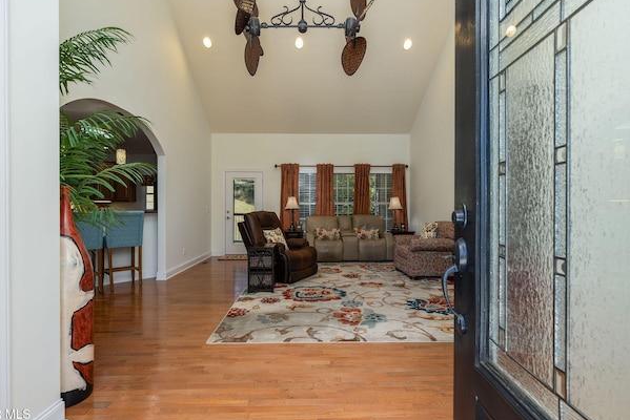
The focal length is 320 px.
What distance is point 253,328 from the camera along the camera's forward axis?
2.85 m

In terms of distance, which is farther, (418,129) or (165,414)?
(418,129)

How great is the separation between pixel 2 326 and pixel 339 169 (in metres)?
6.77

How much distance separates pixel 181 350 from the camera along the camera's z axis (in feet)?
7.88

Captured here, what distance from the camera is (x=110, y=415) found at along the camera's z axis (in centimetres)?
166

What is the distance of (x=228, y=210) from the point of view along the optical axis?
24.7 feet

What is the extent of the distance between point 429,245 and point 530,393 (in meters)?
4.25

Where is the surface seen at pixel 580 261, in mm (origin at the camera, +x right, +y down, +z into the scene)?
(465, 91, 575)

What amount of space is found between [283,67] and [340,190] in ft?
9.76

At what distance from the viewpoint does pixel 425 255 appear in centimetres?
482

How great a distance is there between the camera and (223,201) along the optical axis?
7.50 m

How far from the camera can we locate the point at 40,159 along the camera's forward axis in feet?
4.89

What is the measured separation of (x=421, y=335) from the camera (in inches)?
105

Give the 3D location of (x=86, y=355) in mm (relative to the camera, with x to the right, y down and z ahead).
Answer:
(-1277, 814, 1800)

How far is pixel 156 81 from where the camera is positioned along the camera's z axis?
4.47 meters

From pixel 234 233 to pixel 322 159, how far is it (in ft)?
8.85

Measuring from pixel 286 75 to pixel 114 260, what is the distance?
4316 mm

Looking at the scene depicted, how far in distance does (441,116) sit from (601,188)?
19.3ft

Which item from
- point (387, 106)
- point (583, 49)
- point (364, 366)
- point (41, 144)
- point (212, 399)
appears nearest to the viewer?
point (583, 49)

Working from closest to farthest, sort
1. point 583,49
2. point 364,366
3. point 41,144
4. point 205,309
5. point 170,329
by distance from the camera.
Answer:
point 583,49
point 41,144
point 364,366
point 170,329
point 205,309

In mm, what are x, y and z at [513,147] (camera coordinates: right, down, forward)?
(449, -141, 739)

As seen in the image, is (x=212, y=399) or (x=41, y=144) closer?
(x=41, y=144)

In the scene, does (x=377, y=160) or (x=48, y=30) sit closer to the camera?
(x=48, y=30)
